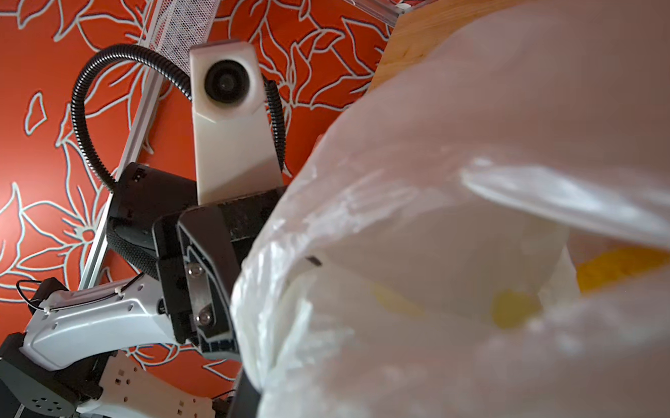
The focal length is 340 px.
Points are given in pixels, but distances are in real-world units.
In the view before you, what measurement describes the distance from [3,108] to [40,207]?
0.202m

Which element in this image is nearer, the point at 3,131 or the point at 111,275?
the point at 3,131

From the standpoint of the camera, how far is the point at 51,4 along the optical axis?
52.7 cm

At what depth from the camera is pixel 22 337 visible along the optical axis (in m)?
0.333

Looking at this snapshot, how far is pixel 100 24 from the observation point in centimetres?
56.7

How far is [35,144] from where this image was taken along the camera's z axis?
1.917 ft

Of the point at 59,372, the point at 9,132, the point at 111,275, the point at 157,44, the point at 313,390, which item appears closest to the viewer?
the point at 313,390

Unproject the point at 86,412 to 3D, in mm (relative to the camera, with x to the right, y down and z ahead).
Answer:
(-310, 237, 394)

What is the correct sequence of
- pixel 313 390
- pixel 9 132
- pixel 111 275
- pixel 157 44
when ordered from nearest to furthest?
pixel 313 390
pixel 157 44
pixel 9 132
pixel 111 275

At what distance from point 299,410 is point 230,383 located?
969mm

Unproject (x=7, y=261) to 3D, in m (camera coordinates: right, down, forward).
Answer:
(-0.711, 0.111, 0.628)

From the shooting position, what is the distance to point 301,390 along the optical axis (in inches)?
2.81

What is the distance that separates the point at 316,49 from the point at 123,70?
1.362 feet

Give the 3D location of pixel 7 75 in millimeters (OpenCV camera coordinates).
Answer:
(-639, -241, 532)

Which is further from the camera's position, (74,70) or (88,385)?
(74,70)

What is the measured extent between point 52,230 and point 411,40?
0.825m

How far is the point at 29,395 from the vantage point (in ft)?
1.152

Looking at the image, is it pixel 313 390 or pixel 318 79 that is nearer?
pixel 313 390

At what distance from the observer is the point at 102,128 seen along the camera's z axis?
623 mm

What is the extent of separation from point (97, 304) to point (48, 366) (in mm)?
112

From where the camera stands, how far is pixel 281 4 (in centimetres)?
68.0

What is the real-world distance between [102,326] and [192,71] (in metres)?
0.293

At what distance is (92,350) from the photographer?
0.333 meters
